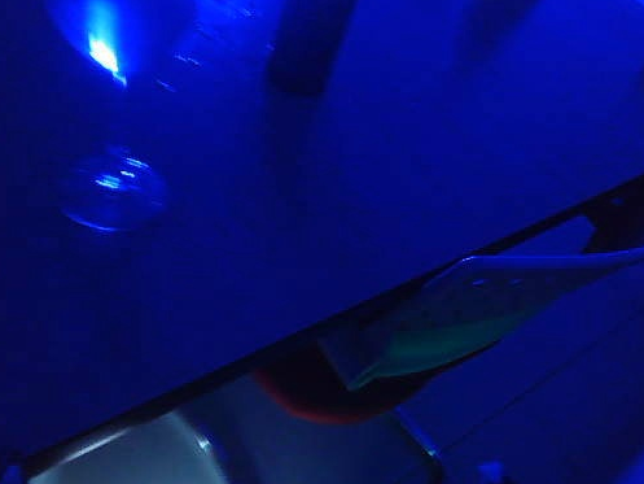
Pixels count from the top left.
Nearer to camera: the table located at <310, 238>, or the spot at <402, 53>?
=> The table located at <310, 238>
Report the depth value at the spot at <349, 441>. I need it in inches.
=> 47.7 inches
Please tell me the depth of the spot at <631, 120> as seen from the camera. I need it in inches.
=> 30.7 inches
